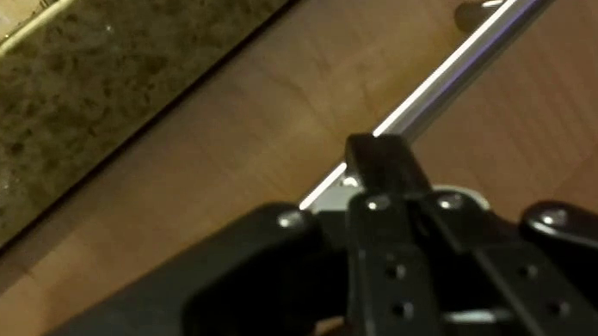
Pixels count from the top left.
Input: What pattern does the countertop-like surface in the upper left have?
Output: It has a mottled, speckled pattern of dark spots on a brownish-green background.
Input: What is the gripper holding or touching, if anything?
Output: It appears to be at a shiny metal bar
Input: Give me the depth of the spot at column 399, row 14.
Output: 20.6 centimeters
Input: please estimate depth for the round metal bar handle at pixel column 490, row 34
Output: 18.6 centimeters
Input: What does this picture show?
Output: A black gripper reaches toward a shiny metal bar handle on a brown wooden surface, with a speckled stone-like slab in the upper left.
